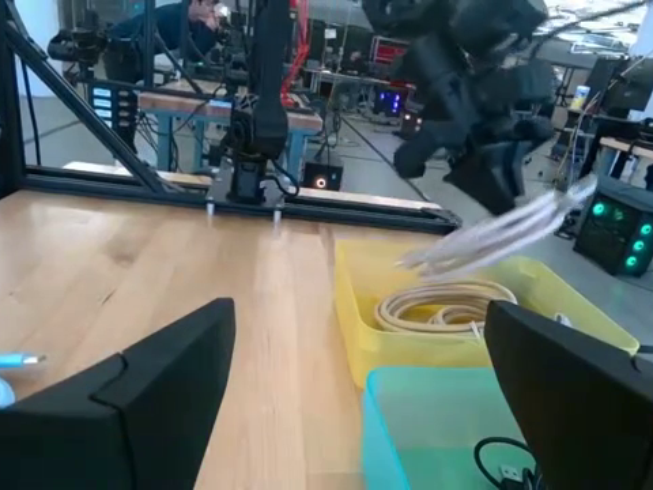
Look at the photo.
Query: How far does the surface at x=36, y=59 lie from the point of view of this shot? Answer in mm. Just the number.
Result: 604
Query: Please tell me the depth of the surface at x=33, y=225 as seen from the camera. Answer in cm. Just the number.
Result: 57.1
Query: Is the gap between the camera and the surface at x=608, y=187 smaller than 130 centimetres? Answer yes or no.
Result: No.
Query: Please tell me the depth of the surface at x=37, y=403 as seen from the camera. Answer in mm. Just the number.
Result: 57
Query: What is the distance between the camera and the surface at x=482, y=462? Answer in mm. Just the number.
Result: 313
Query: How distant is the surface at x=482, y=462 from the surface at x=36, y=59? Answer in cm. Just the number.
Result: 72.0
